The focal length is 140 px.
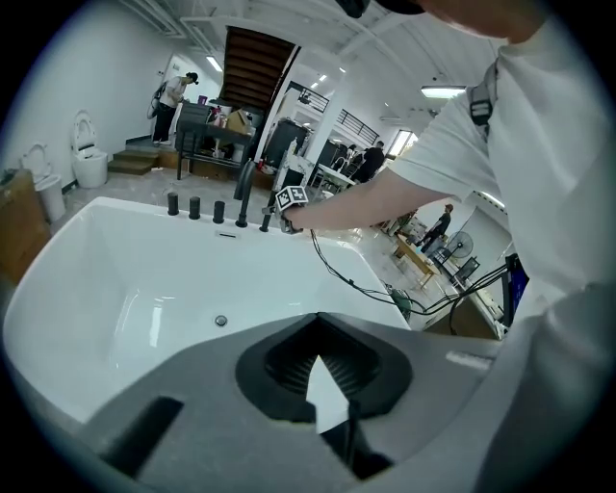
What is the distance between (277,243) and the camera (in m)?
0.64

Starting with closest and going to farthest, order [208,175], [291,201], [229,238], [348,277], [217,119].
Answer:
1. [291,201]
2. [229,238]
3. [348,277]
4. [217,119]
5. [208,175]

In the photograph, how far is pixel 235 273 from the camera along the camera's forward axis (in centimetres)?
43.5

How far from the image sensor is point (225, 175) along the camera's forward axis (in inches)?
88.94

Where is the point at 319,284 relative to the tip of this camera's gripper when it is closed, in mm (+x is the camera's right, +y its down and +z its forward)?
(22, 108, 447)

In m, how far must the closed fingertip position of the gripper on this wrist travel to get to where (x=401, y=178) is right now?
0.29

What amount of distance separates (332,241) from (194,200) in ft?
2.35

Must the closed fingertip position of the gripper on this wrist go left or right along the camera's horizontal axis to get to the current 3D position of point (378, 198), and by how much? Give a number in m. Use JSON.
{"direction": "right", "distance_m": 0.139}

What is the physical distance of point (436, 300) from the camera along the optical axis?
2123 mm

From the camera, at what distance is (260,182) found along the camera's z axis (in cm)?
249.8

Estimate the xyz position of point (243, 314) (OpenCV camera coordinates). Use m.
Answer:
(-0.184, 0.192, 0.350)

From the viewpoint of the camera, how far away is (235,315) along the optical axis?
0.34m

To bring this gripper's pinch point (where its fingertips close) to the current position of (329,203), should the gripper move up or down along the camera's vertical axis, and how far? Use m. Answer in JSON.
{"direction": "up", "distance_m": 0.159}

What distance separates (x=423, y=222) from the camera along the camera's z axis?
4820mm

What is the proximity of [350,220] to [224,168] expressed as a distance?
9.026 feet

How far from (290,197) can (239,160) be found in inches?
103.60

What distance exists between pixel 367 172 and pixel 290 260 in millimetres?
3743

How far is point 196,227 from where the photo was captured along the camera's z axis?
49.6 cm

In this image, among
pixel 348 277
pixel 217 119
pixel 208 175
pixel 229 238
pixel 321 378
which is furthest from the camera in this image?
pixel 208 175

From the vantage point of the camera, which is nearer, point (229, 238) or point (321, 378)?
point (321, 378)

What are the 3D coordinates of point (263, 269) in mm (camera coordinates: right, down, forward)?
(-172, 93, 503)

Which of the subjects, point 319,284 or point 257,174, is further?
point 257,174

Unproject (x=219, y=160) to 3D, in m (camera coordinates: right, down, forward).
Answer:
(-1.458, -1.325, 1.920)

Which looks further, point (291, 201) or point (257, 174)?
point (257, 174)

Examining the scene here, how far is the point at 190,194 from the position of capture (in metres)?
1.54

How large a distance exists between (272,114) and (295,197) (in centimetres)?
266.4

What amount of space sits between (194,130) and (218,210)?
6.519ft
